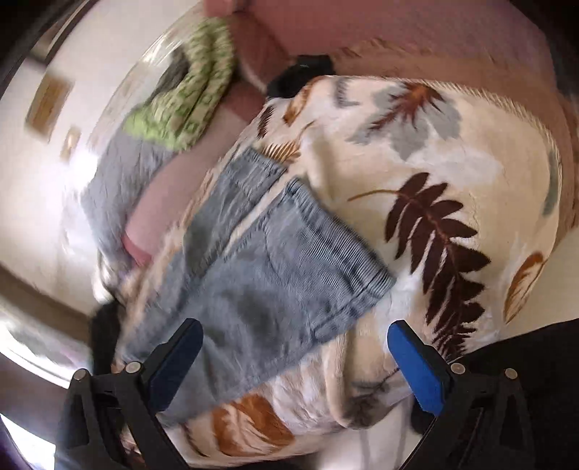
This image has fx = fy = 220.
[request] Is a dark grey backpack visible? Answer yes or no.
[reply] no
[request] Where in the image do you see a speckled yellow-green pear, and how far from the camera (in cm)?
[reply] no speckled yellow-green pear in view
